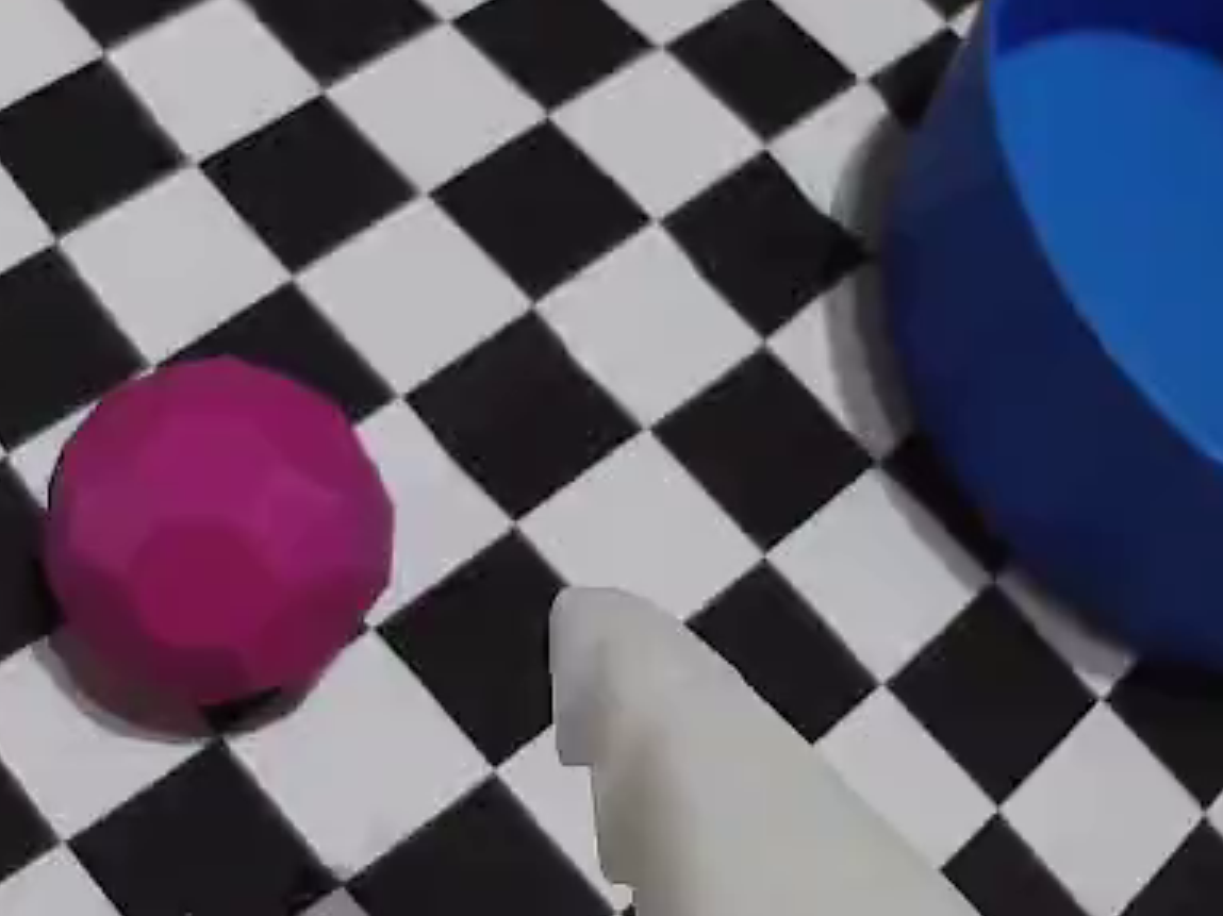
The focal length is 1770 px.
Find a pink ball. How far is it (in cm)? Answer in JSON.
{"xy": [221, 521], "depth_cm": 15.7}
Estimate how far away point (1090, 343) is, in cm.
16.4
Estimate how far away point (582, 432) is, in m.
0.200
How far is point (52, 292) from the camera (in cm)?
20.3
